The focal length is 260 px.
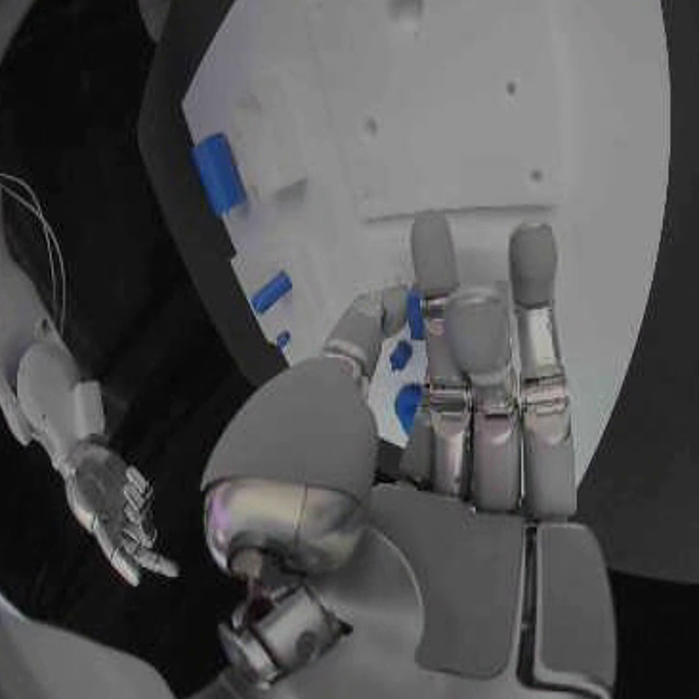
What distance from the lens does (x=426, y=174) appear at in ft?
0.348

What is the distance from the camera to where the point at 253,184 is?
196 mm

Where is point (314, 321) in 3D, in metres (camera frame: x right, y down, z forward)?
(-0.034, -0.021, 0.244)

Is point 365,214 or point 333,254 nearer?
point 365,214

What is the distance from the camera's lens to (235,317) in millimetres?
457

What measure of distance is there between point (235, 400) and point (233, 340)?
2.830 ft

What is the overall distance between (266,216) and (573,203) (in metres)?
0.231

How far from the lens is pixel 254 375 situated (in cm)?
59.1

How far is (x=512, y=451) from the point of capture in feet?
0.232

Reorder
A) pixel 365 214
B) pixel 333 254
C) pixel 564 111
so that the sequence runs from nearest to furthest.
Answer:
pixel 564 111 < pixel 365 214 < pixel 333 254

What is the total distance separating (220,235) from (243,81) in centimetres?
20.0

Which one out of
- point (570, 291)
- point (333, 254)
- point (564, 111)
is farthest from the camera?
point (333, 254)

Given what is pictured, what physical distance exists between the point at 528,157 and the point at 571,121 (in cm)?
2.4

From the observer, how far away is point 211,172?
192 millimetres

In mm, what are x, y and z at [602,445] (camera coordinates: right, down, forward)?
(180, 60, 122)

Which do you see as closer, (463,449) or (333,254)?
(463,449)

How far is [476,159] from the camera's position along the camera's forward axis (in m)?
0.088

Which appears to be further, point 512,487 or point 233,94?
point 233,94

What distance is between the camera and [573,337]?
0.102 meters

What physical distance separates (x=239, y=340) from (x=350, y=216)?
43.6 cm

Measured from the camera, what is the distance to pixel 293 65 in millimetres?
120

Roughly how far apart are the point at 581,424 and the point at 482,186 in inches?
5.62

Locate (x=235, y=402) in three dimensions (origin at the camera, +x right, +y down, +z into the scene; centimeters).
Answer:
(-61.0, 22.4, 130.9)
